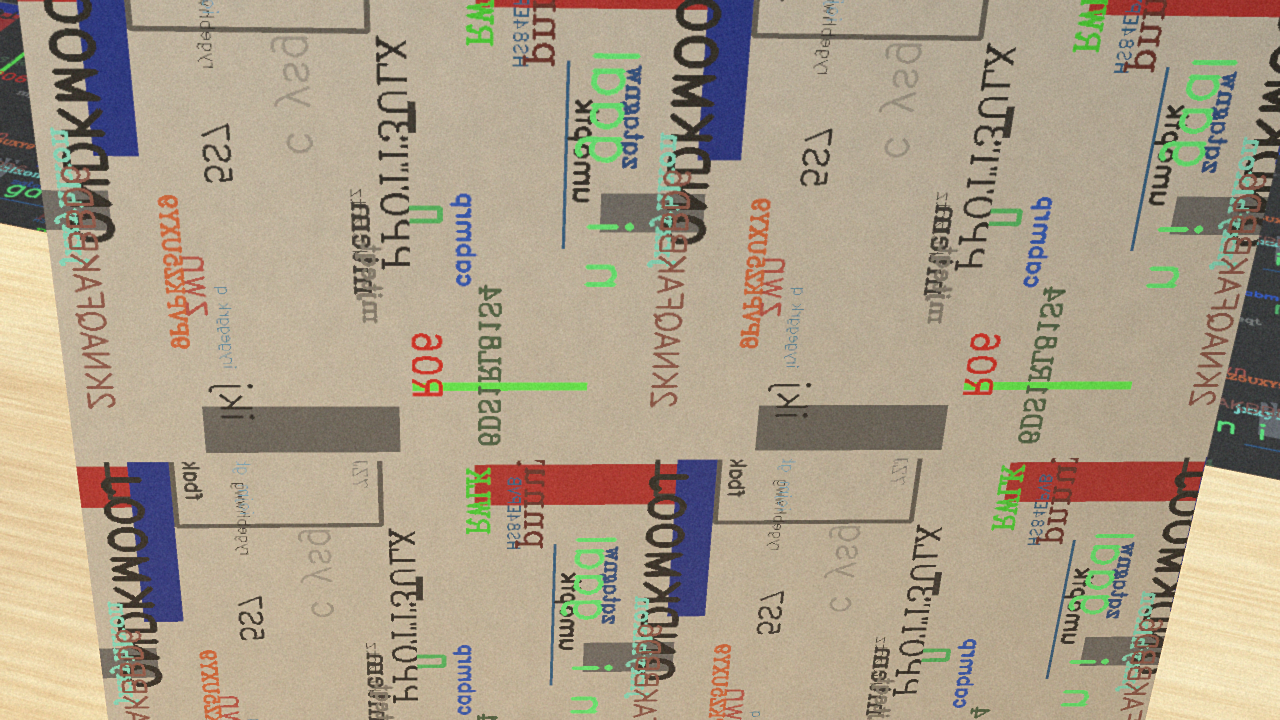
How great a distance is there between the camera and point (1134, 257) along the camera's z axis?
0.298 metres

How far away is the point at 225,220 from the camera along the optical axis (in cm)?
28.5

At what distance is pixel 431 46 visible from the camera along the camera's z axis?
0.273 metres

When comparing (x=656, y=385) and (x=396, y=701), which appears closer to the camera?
(x=656, y=385)

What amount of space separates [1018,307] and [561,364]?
6.5cm

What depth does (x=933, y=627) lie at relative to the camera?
333 millimetres

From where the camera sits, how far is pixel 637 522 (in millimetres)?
318

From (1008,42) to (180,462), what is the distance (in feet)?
0.428

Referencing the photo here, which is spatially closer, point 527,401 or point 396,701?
point 527,401

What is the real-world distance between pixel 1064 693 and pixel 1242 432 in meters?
1.392

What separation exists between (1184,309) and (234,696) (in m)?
0.155

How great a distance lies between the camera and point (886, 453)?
0.314 meters

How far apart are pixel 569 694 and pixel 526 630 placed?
0.015 m

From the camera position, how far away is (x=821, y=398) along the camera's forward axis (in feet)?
1.010

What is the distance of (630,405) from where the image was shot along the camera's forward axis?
1.005 ft

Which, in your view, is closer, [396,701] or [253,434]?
[253,434]

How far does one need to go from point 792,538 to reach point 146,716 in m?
0.105

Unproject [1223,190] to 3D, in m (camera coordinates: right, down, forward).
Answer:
(0.080, -0.023, 0.293)

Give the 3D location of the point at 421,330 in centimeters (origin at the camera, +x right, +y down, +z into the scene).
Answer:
(-3.0, -0.4, 29.7)

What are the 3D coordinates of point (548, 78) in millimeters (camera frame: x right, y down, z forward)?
(-12, -37, 277)

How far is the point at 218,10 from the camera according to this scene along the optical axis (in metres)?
0.268
